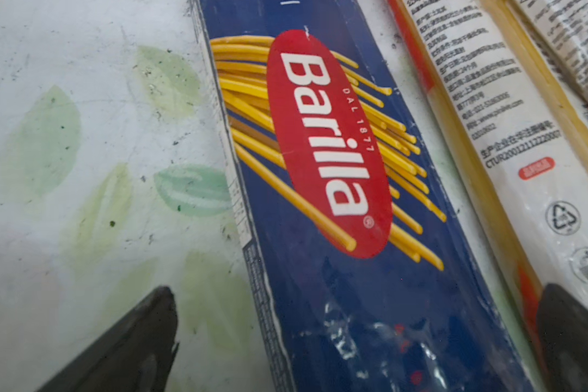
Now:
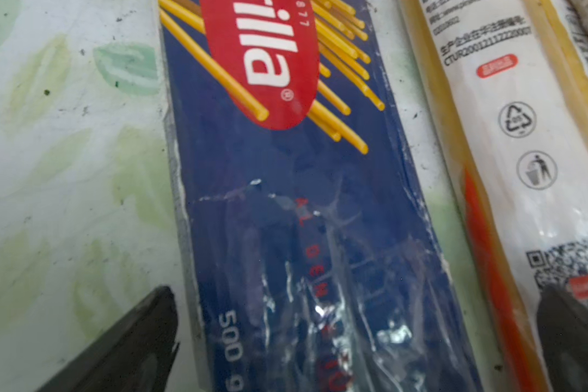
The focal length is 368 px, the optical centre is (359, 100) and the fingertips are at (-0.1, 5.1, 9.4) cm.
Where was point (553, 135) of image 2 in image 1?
out of view
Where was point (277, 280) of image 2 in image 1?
out of view
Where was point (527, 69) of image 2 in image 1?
[564, 170]
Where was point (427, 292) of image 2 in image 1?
out of view
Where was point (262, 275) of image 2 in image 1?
out of view
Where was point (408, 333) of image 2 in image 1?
out of view
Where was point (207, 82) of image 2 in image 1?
[294, 216]
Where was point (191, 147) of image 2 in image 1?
[285, 281]
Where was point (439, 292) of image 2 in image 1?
out of view
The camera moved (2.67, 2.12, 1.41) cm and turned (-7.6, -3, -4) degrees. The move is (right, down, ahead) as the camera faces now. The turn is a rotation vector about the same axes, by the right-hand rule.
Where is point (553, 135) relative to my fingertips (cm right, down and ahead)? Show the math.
Match in image 1: out of view, so can't triangulate
Depth ≈ 11.4 cm
Right of the camera = (x - centre x) * depth / focal length = (553 - 359) * 11.4 / 368 = 6.0 cm
Down from the camera = (y - centre y) * depth / focal length = (135 - 100) * 11.4 / 368 = 1.1 cm
From the fingertips = (right, down, depth) - fingertips = (6.0, 1.1, 11.4) - (-0.1, 5.1, 9.4) = (6.1, -4.0, 2.0) cm
Between the fingers? no
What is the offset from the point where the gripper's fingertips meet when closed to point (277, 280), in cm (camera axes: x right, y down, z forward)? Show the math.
Match in image 1: out of view, so can't triangulate
Depth ≈ 8.5 cm
Right of the camera ≈ -1.9 cm
Down from the camera ≈ 3.9 cm
From the fingertips = (right, down, depth) - fingertips = (-1.9, 3.9, 8.5) - (-0.1, 5.1, 9.4) = (-1.8, -1.2, -0.9) cm
Between the fingers? maybe
